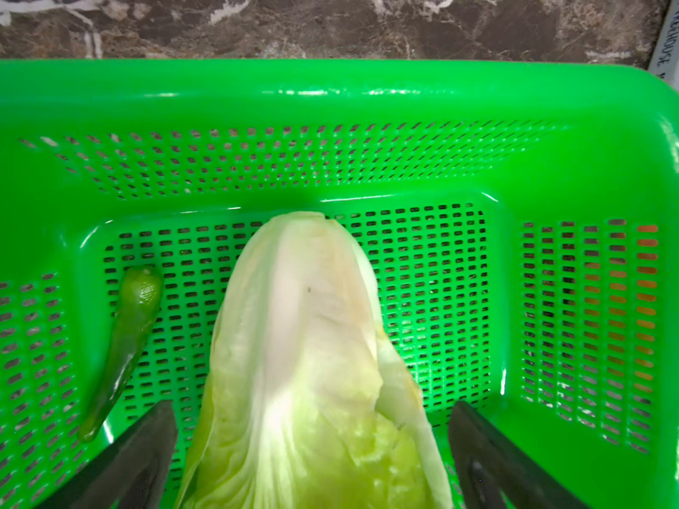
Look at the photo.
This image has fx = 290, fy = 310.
Query: How long would a straight line from the spot at [58, 475] to the white-green cabbage at [310, 352] be? Report lengths in centimetres. Answer in a sentence.
Result: The real-world distance between the spot at [58, 475] and the white-green cabbage at [310, 352] is approximately 17.2cm.
Query: How much distance separates the camera from the green pepper at [128, 339]? Report lengths in centimetres. Answer in a sentence.
Result: Looking through the camera, the green pepper at [128, 339] is about 16.1cm away.
Query: Given the spot at [124, 34] and the green basket at [310, 88], return the one closer to the camera. Answer in a sentence.
Result: Comparing the spot at [124, 34] with the green basket at [310, 88], the nearer to the camera is the green basket at [310, 88].
Query: Depth of the spot at [439, 356] minus depth of the white-green cabbage at [310, 352]? Report lengths in centimetres. Answer in a sentence.
Result: Relative to the camera, the spot at [439, 356] is deeper than the white-green cabbage at [310, 352] by 12.8cm.
Query: Report the point-to-point distance between the green basket at [310, 88] and the green pepper at [128, 339]. Report lengths in centimetres. Answer in a sentence.
Result: The 3D distance between the green basket at [310, 88] and the green pepper at [128, 339] comes to 16.9cm.
Query: how far away is the spot at [58, 475] from the camera in this shot
Report lengths in centimetres. Answer in a sentence.
Result: The camera is separated from the spot at [58, 475] by 14.4cm.
Query: From the camera, how far is the spot at [640, 398]? Report lengths in centimetres. Answer in a sentence.
Result: The distance between the lens and the spot at [640, 398] is 18.8cm.
Query: Please tell me the depth of the spot at [378, 177] as seen from the camera. Report lengths in centimetres. Answer in a sentence.
Result: The scene depth at the spot at [378, 177] is 19.1cm.
